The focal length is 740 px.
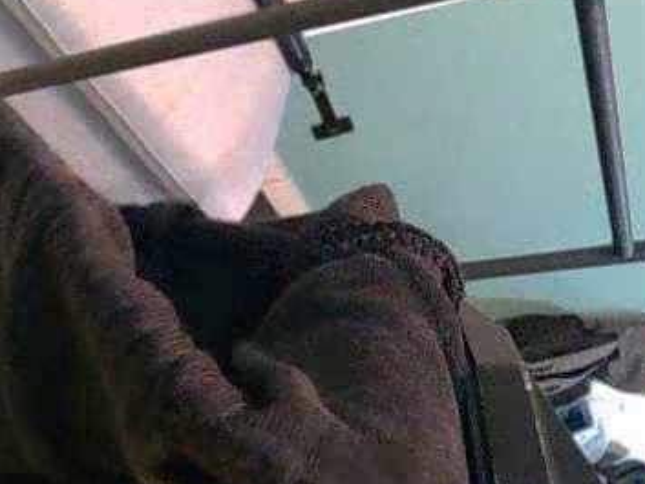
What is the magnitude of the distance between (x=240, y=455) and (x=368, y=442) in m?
0.012

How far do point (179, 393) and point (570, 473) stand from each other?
3.9 centimetres

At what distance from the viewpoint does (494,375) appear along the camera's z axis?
7.8 centimetres

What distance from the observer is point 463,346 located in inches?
3.25

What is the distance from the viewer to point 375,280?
8.1 cm

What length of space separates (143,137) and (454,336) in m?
0.774

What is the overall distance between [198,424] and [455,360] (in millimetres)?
27

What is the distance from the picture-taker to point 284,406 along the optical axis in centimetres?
7.1

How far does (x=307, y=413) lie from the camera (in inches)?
2.72

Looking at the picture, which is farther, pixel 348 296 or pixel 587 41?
pixel 587 41

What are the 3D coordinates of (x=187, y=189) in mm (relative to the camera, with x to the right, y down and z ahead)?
(-157, -63, 867)

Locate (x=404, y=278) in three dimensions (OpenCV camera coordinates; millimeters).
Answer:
(10, 4, 84)

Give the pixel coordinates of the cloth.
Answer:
(223, 402)

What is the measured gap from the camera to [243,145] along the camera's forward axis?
3.077ft

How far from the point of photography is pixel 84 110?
0.808 m

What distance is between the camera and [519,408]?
0.072 m
